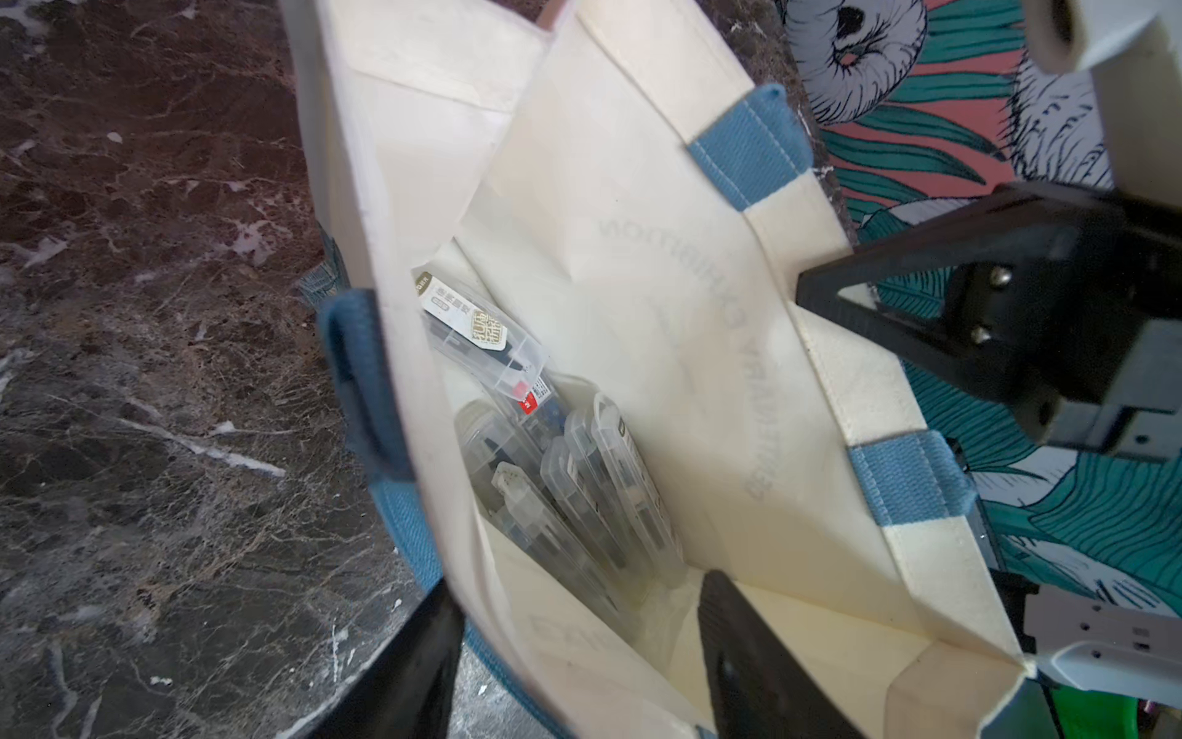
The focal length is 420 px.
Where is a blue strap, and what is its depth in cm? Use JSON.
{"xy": [917, 486], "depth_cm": 18.6}
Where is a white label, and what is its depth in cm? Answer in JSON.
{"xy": [441, 301], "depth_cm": 25.4}
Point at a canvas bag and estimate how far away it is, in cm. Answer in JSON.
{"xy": [531, 157], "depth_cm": 19.7}
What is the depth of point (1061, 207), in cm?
12.6
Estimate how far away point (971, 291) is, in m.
0.14
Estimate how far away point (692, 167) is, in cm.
17.8
